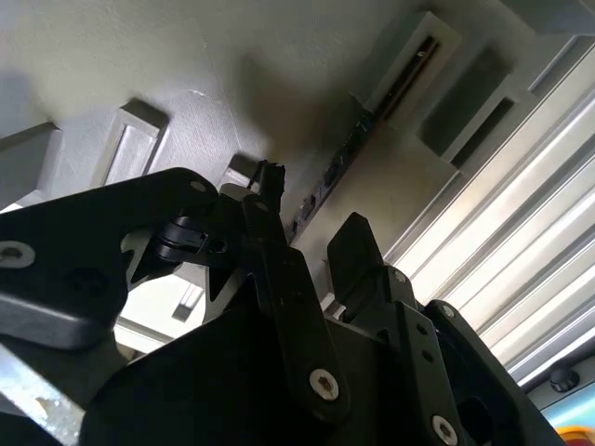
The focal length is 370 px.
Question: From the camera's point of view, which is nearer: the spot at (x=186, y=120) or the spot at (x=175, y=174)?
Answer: Looking at the spot at (x=186, y=120) and the spot at (x=175, y=174), the camera sits closer to the spot at (x=175, y=174).

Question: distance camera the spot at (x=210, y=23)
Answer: From the lens, the spot at (x=210, y=23) is about 13.5 cm away.

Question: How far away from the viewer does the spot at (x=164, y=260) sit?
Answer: Looking through the camera, the spot at (x=164, y=260) is about 9.8 cm away.

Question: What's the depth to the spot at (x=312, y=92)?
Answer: From where the picture was taken, the spot at (x=312, y=92) is about 14.7 cm away.

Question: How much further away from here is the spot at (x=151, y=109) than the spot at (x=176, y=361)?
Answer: Taking the spot at (x=176, y=361) as the reference, the spot at (x=151, y=109) is farther away by 8.6 cm.

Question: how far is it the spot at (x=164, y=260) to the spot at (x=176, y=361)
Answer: The estimated distance from the spot at (x=176, y=361) to the spot at (x=164, y=260) is 4.0 cm.

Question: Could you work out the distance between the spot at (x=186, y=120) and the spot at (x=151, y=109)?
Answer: A string stretched from the spot at (x=186, y=120) to the spot at (x=151, y=109) would measure 1.5 cm.

